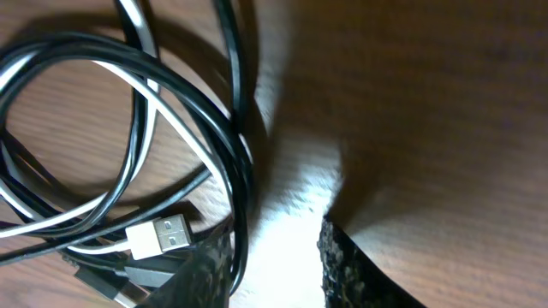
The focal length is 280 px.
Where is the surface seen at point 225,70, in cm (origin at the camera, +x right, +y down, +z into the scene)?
(-1.3, -2.3, 7.7)

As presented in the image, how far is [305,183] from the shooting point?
8.8cm

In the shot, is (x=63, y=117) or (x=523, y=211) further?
(x=63, y=117)

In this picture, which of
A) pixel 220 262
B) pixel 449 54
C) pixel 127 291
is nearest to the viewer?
pixel 449 54

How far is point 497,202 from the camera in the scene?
76 millimetres

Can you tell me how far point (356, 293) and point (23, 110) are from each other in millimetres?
129

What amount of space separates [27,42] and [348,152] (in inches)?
4.06

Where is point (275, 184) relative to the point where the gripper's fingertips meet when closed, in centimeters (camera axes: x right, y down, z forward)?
(0.1, -2.5, -0.4)

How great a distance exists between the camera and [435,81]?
6.6cm

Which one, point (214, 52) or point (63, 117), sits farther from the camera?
point (63, 117)

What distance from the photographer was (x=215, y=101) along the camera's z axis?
0.272 feet

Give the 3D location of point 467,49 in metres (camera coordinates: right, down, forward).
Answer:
(0.044, -0.023, 0.061)

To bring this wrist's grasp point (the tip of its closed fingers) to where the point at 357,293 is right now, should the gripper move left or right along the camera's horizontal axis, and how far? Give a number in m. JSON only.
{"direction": "right", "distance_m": 0.019}

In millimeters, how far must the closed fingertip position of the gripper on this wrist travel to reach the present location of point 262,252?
14

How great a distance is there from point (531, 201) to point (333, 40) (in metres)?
0.07

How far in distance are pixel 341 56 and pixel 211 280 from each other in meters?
0.07

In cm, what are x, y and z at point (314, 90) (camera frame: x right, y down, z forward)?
(1.1, -1.7, 7.4)

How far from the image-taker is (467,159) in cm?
7.2

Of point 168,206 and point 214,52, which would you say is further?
point 168,206

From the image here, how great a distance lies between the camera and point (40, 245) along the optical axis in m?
0.13

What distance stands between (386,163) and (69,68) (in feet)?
0.34

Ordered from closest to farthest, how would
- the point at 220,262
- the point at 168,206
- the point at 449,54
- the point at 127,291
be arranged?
the point at 449,54 < the point at 220,262 < the point at 168,206 < the point at 127,291

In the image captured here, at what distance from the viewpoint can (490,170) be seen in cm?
7.2

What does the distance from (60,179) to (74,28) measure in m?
0.07

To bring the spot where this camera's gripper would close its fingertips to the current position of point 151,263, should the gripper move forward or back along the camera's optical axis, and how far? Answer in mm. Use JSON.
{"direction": "forward", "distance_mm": 19}

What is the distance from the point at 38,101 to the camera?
9.9cm

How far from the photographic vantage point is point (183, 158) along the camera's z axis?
0.10 metres
